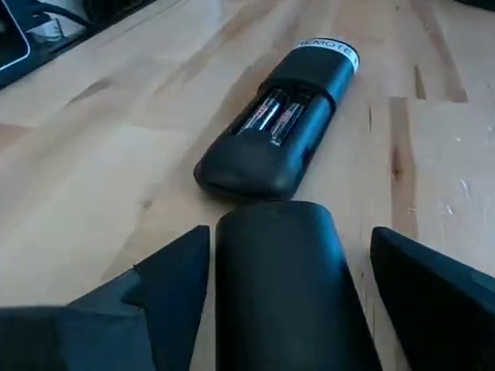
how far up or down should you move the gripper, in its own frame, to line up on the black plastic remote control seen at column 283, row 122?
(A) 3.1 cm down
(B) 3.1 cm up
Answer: B
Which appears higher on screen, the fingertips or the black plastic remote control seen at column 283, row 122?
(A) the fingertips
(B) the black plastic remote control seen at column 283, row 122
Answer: B
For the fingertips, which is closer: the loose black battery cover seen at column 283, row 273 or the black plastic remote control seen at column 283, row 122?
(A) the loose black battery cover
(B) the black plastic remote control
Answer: A
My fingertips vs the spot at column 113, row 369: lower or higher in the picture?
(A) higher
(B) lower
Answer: A
